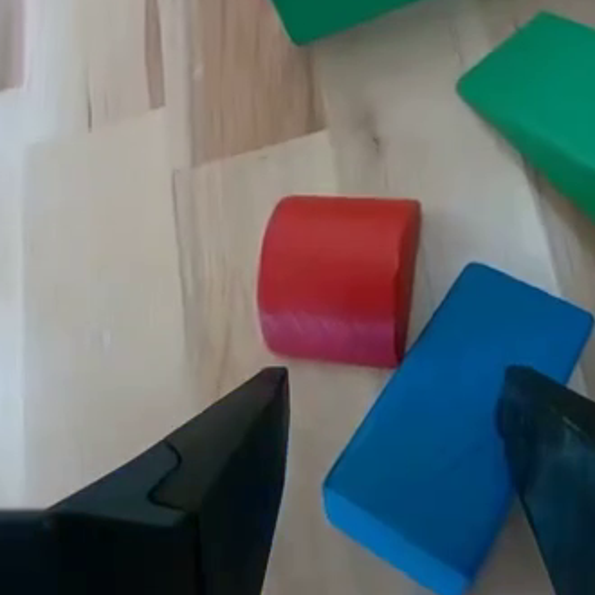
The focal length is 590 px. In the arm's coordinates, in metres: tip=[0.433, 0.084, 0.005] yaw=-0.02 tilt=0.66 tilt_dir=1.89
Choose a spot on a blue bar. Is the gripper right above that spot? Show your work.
Blue bar: at (455, 424)
Where the gripper would land: (407, 399)
Offset right in the image ≈ 0.009 m
Offset up in the image ≈ -0.005 m
Image right, in the arm's axes = (cos(yaw), sin(yaw)) = (cos(-0.02), sin(-0.02)) = (1.000, -0.020)
Image up, in the arm's axes = (-sin(yaw), cos(yaw)) = (0.020, 1.000)
Move = offset right * image right + offset up * image up = 0.009 * (1.000, -0.020) + (-0.005) * (0.020, 1.000) = (0.009, -0.005) m
Target = tip + move = (0.433, 0.084) + (0.009, -0.005) = (0.442, 0.079) m
Length of the move = sqrt(0.009^2 + (-0.005)^2) = 0.010 m
Lined up (within 0.02 m)? 0.010 < 0.02, so yes
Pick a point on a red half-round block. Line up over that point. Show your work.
Red half-round block: at (338, 278)
Where the gripper would land: (407, 399)
Offset right in the image ≈ -0.012 m
Offset up in the image ≈ 0.024 m
Image right, in the arm's axes = (cos(yaw), sin(yaw)) = (cos(-0.02), sin(-0.02)) = (1.000, -0.020)
Image up, in the arm's axes = (-sin(yaw), cos(yaw)) = (0.020, 1.000)
Move = offset right * image right + offset up * image up = -0.012 * (1.000, -0.020) + 0.024 * (0.020, 1.000) = (-0.012, 0.024) m
Target = tip + move = (0.433, 0.084) + (-0.012, 0.024) = (0.421, 0.108) m
Length of the move = sqrt((-0.012)^2 + 0.024^2) = 0.027 m
Lined up before moving (within 0.02 m)? 0.027 >= 0.02, so no
